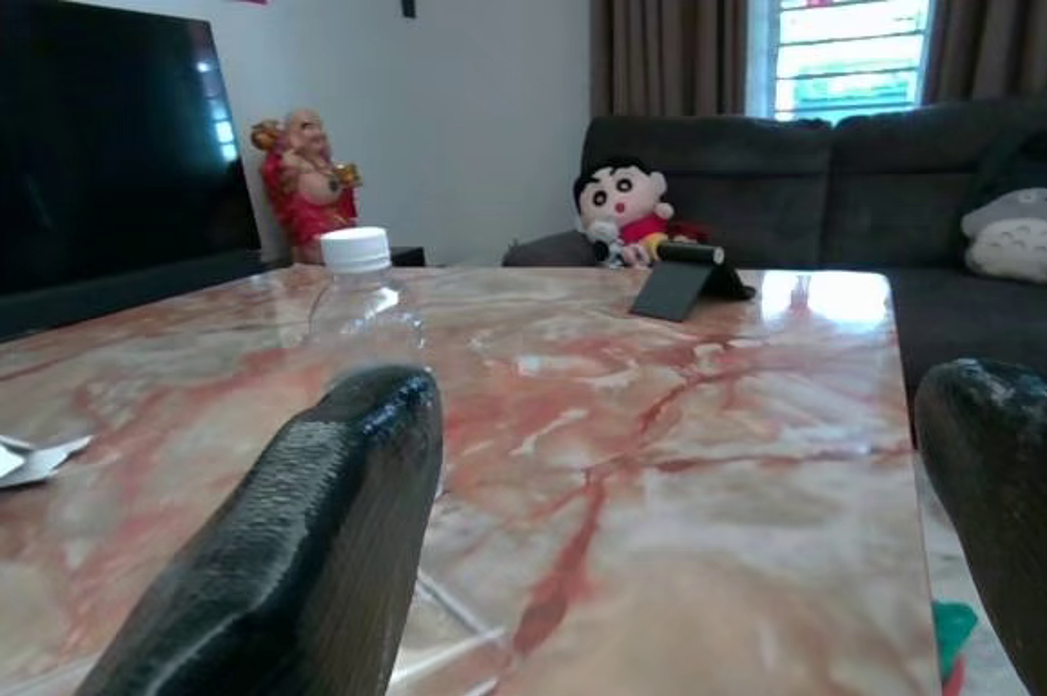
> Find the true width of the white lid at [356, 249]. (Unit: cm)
About 1.9 centimetres
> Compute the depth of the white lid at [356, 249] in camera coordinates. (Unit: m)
About 0.319 metres
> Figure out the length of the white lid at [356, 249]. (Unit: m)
About 0.027 metres
